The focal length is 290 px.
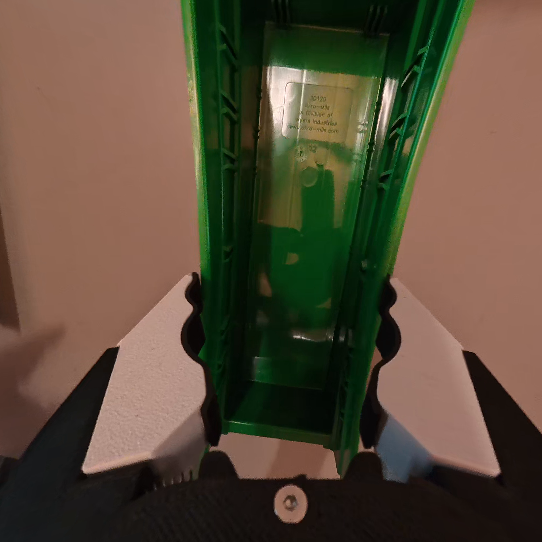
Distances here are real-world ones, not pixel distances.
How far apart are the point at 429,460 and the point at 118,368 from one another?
0.259 ft

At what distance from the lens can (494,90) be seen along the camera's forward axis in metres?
0.210

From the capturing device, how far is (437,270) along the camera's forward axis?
0.245 metres

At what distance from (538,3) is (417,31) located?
0.456 ft

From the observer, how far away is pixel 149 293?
0.944ft

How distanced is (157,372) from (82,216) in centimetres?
25.0

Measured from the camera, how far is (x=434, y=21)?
11.9 cm

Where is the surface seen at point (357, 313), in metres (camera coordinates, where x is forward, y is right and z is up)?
(0.155, 0.047, -0.024)

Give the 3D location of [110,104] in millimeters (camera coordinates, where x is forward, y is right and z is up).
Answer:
(251, -122, 125)

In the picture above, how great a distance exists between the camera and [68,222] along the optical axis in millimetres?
280

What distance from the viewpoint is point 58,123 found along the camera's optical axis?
0.260 meters

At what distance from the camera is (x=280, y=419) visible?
0.643ft

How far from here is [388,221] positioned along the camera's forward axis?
0.418ft

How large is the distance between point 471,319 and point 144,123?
32.0 cm

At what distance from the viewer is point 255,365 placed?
0.714 feet

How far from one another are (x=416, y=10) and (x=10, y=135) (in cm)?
30.4

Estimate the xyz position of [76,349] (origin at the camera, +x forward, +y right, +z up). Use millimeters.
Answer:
(315, -202, -86)
